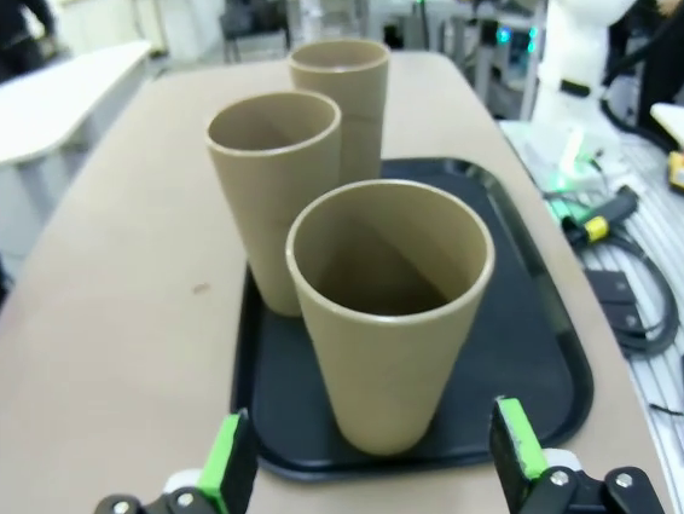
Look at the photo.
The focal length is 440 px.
Input: the spot at (x=381, y=295) further from lens than the spot at (x=448, y=28)
Reply YES or NO.
Output: NO
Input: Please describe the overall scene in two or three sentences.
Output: Three tan cups stand close together on and around a black tray with rounded corners, which rests on a light beige tabletop. Two dark gripper fingers with green pads are visible at the lower edge of the view. The blurred background shows a white surface on the left, with cables and white equipment on the right.
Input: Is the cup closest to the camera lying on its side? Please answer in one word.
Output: No.
Input: Check the photo: how much farther is the spot at (x=409, y=40) than the tray at (x=533, y=339)? I need it in meters. Round it.
Output: 1.81
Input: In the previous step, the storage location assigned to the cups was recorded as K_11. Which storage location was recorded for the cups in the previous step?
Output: The recorded storage location was K_11.
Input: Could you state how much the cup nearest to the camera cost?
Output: The price of the cup cannot be determined from the photo.
Input: What depth does the camera see the spot at (x=388, y=309) at? I need it in meters. Round it.
Output: 0.27
